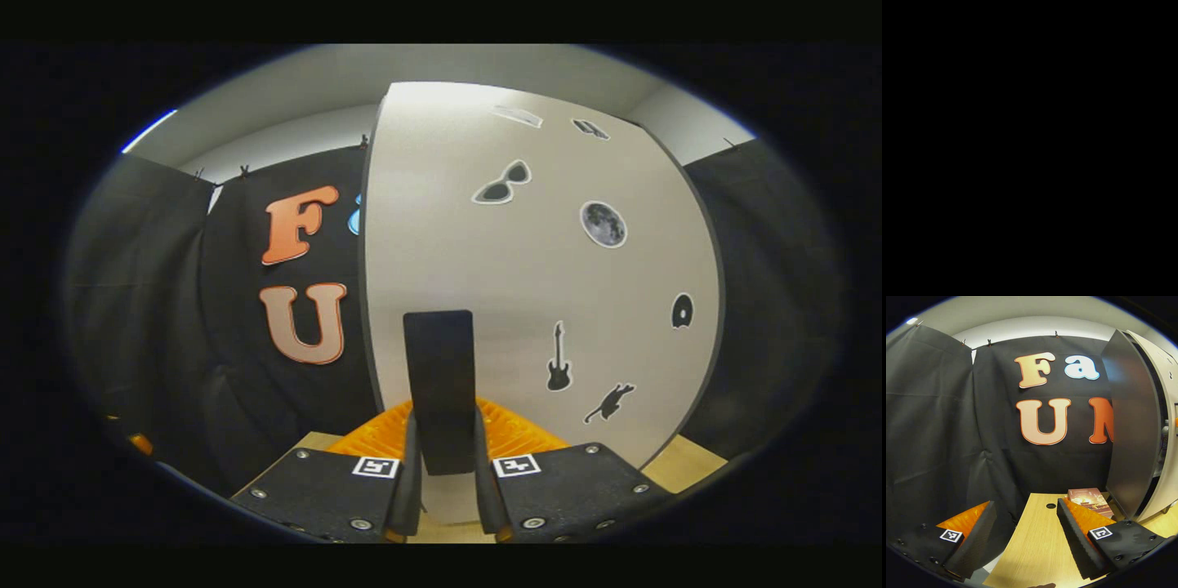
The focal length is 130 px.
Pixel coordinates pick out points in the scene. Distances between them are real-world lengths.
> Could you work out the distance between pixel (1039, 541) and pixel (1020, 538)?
83 millimetres
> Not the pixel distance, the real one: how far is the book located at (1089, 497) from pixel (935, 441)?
826 millimetres
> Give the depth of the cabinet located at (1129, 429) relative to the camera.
418 millimetres
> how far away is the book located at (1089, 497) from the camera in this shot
548 millimetres
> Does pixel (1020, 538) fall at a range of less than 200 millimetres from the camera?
No
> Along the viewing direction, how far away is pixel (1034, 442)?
857 millimetres
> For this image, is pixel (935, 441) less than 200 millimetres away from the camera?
No
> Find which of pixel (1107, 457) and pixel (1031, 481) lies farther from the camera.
Pixel (1031, 481)
